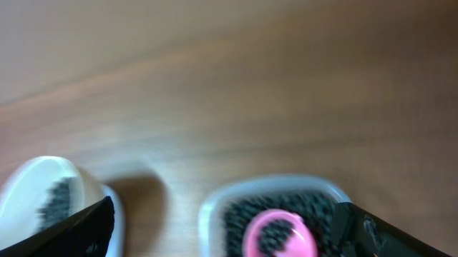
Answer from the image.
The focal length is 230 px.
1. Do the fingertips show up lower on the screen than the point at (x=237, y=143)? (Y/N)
Y.
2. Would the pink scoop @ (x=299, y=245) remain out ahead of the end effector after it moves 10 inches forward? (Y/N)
N.
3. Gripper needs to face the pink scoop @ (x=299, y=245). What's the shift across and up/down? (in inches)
right 3.1, down 5.9
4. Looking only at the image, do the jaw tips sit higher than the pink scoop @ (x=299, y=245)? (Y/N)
Y.
